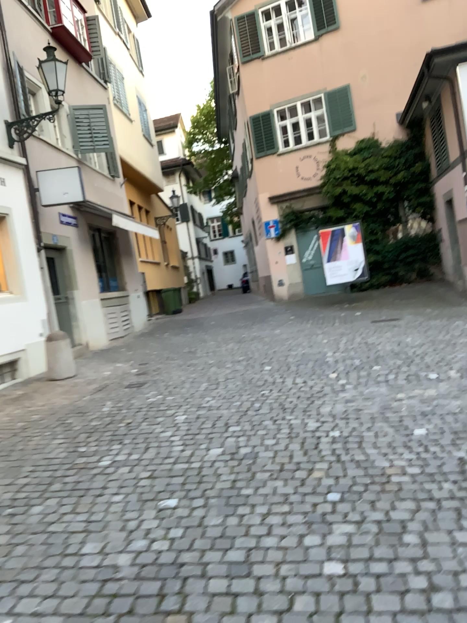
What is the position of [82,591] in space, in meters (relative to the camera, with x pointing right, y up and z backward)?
(-0.65, -1.24, -2.25)

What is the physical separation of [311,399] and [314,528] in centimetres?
221

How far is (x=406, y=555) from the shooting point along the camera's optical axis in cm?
225

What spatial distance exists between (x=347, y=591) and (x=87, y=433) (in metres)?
2.86

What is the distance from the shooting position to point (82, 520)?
9.39 feet

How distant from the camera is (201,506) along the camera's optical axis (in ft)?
9.48

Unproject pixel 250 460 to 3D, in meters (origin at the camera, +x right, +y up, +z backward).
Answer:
(0.12, -1.04, -3.47)

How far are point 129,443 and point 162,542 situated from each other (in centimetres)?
156

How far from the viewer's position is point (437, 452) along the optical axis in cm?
331

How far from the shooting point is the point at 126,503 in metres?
3.02

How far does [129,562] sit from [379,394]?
293 centimetres

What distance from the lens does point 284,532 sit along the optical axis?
99.3 inches

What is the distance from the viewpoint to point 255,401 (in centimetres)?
479

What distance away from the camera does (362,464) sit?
3.22 metres

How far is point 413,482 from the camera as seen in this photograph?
293 cm

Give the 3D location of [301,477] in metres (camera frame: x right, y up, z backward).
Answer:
(0.42, -1.04, -3.13)
